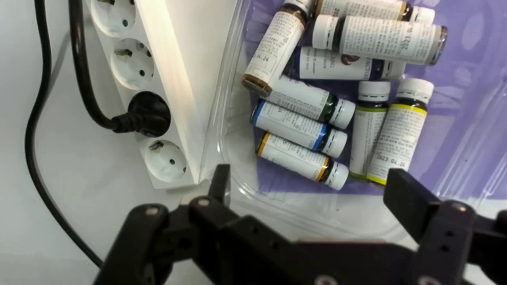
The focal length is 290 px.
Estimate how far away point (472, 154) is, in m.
0.227
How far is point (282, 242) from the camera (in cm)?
8.7
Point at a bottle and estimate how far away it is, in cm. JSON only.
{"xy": [307, 162], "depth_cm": 23.5}
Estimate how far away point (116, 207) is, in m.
0.339
